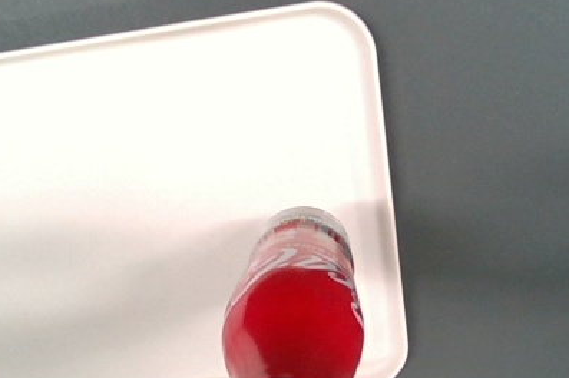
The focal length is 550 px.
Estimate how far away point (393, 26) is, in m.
0.340
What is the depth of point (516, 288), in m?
0.391
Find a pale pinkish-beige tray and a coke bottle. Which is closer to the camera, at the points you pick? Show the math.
Pale pinkish-beige tray: pixel (63, 204), depth ≈ 37.7 cm
Coke bottle: pixel (293, 317), depth ≈ 18.6 cm
Comparison: 18.6 < 37.7
Answer: coke bottle
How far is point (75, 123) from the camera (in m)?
0.360
